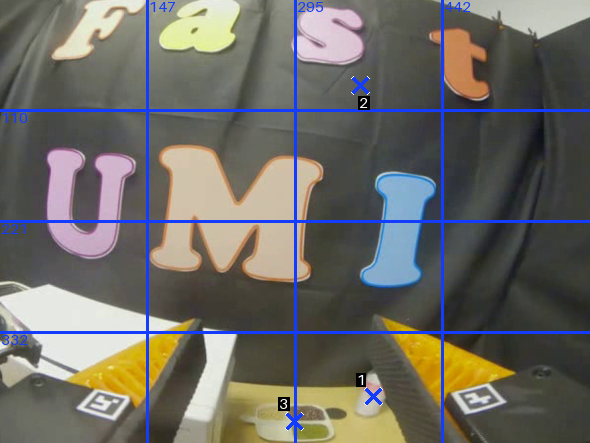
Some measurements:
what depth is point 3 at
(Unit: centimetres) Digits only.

58.3

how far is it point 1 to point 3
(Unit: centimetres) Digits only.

19.2

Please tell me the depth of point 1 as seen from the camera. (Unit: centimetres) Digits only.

61.8

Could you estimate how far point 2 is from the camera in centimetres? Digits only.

72.6

